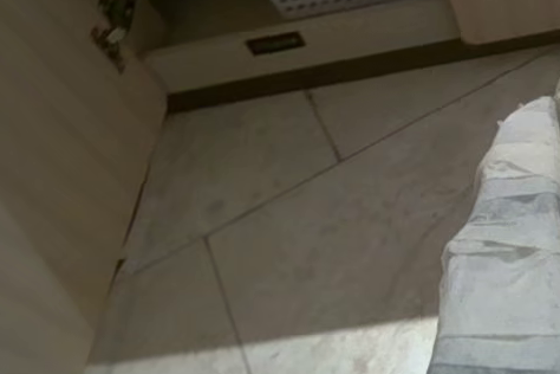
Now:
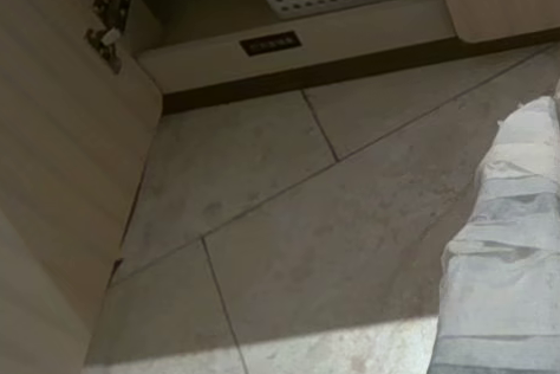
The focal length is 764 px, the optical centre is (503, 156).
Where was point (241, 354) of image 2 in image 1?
[244, 353]
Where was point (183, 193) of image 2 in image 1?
[187, 192]
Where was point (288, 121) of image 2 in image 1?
[292, 121]
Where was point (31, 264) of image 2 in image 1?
[35, 262]
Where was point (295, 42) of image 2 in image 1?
[300, 42]
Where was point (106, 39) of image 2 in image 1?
[111, 38]
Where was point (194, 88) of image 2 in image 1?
[198, 87]
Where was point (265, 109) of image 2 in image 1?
[269, 109]
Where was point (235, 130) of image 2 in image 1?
[239, 130]
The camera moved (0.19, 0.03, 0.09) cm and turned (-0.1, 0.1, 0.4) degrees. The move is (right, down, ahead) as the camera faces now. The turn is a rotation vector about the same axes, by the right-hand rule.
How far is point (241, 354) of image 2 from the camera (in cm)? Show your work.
Match in image 1: (244, 353)
Lens distortion: small
Without the rotation = (244, 353) rotated by (0.1, -0.1, -0.4) degrees = (244, 354)
Disparity in x = 244 - 241 = 3 px, too small to triangulate
Depth ≈ 81.0 cm
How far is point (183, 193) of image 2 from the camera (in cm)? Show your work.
Match in image 1: (187, 192)
Lens distortion: small
Without the rotation = (187, 192) rotated by (0.1, -0.1, -0.4) degrees = (186, 193)
Disparity in x = 186 - 183 = 3 px, too small to triangulate
Depth ≈ 95.2 cm
